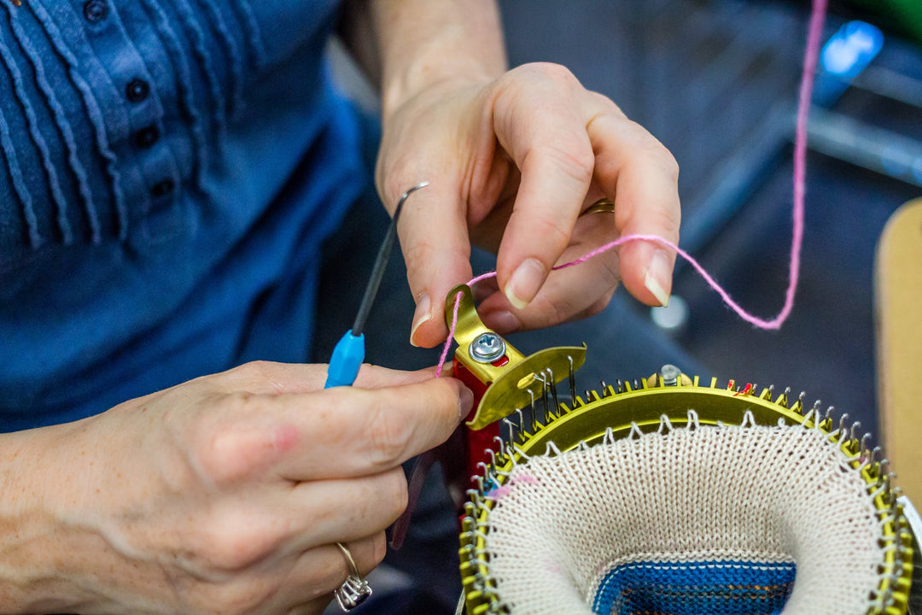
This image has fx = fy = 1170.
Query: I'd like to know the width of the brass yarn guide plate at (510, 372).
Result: 0.033 m
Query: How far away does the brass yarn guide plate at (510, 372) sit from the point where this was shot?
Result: 0.308 m
